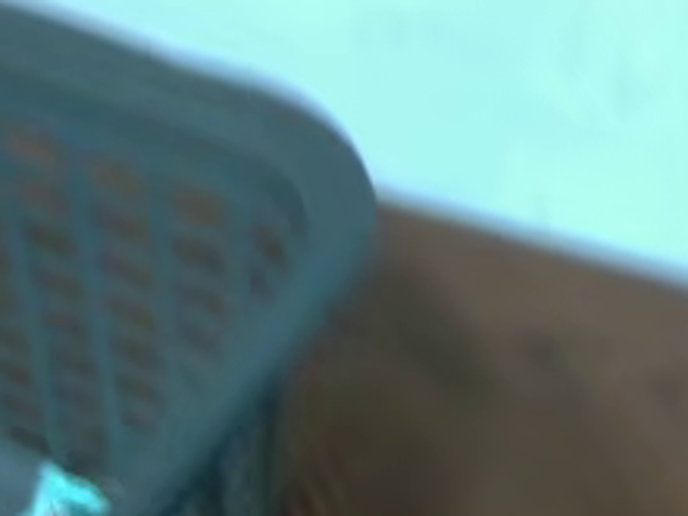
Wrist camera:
How far back from the lens is pixel column 564, row 45?
roughly 24.1 inches
Work out how far pixel column 433, row 114 is from the camera's viewpoint.
roughly 27.1 inches
Is pixel column 207, row 232 or pixel column 561, row 445 the nearer one?
pixel column 207, row 232
In three-dimensional space, how far apart are pixel column 23, row 42 and pixel column 433, row 114?
roughly 13.6 inches
I need to know: is pixel column 639, row 414 nearer the camera than pixel column 23, row 42 is?
no
the depth at pixel column 23, row 35?
roughly 15.3 inches
Distance, pixel column 207, row 232 to pixel column 564, row 45?
roughly 12.4 inches
